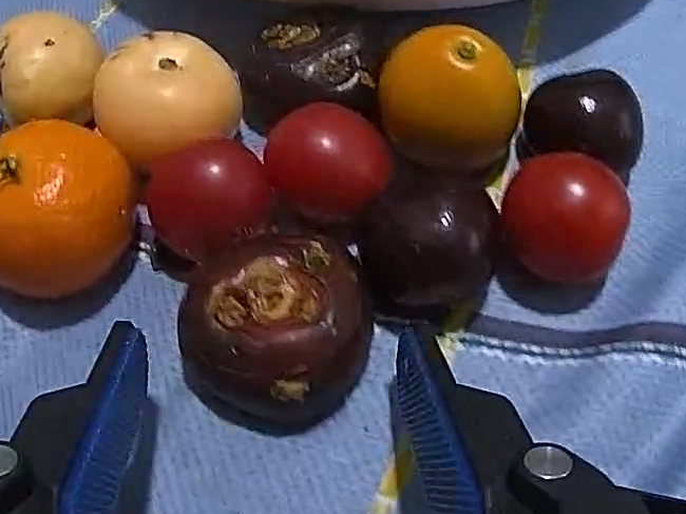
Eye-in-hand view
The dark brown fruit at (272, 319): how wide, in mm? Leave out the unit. 39
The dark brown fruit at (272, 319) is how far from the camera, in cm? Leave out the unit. 12.7
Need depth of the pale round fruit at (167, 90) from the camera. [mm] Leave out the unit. 164
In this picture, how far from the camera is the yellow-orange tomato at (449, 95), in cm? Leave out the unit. 14.8
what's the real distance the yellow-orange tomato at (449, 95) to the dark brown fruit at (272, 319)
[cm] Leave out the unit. 6.6
